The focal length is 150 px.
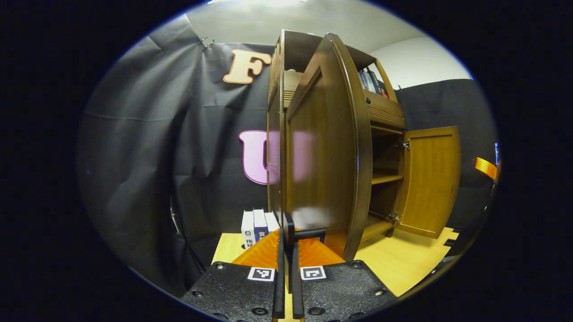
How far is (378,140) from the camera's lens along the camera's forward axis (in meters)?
0.601

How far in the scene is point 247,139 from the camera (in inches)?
25.83

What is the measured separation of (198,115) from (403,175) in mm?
939

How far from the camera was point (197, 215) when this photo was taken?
0.495m

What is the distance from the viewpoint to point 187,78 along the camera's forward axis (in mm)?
400

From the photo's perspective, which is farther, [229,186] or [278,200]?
[229,186]

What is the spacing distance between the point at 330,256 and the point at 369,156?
0.092 meters

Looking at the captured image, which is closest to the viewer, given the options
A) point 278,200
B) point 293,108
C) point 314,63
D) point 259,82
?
point 314,63

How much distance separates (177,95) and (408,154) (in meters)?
0.955

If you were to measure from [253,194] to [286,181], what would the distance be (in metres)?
0.415

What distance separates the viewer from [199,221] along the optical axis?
1.649 ft

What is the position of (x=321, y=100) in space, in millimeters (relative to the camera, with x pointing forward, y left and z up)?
(148, -41, 83)

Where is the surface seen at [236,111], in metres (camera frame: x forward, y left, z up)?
(0.623, 0.242, 0.293)

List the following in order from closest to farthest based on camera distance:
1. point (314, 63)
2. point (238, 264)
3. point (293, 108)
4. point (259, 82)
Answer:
point (238, 264)
point (314, 63)
point (293, 108)
point (259, 82)

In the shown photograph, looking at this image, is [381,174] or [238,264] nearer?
[238,264]

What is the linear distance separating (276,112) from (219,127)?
0.367 meters

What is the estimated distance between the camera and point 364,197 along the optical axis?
0.100 m

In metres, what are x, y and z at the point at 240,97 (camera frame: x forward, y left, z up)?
(0.622, 0.230, 0.382)

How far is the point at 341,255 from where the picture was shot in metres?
0.100

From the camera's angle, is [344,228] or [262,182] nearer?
[344,228]

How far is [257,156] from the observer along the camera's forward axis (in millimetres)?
679

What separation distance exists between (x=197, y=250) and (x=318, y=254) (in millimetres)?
704

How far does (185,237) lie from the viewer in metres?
0.432
